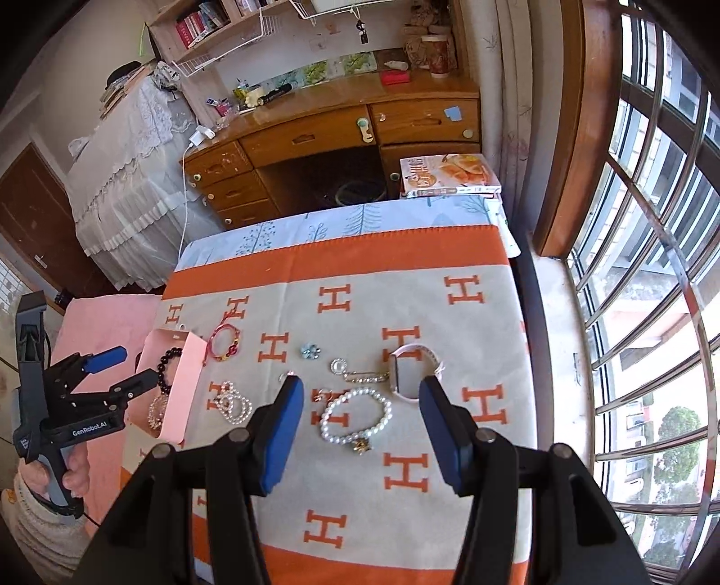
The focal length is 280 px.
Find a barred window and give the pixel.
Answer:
(653,270)

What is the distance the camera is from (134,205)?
38.47 inches

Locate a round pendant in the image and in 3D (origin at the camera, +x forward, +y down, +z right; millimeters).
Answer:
(339, 366), at (327, 68, -27)

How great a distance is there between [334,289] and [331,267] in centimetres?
4.2

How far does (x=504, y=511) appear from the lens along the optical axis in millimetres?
45

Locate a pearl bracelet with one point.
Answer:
(356, 416)

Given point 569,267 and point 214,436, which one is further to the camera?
point 569,267

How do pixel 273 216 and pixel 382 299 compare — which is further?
pixel 273 216

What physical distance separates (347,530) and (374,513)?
1.48 inches

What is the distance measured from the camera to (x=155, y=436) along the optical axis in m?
0.30

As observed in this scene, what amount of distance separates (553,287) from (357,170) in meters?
1.01

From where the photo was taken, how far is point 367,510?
235mm

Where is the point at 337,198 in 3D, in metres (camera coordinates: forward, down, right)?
(1.192, -0.512, -0.110)

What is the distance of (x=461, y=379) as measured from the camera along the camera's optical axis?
284 millimetres

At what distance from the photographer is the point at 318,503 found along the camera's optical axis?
0.25 metres

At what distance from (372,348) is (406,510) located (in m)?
0.19

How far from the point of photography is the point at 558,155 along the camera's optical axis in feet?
1.55

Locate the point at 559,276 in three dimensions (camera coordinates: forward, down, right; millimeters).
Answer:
(682, -102, 607)

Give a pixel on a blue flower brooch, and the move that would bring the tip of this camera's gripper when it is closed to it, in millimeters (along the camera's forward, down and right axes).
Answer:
(311, 350), offset (207, 14, -63)

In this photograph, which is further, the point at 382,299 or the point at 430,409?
the point at 382,299

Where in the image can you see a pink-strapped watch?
(412,374)

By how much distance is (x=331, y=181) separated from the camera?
1265mm
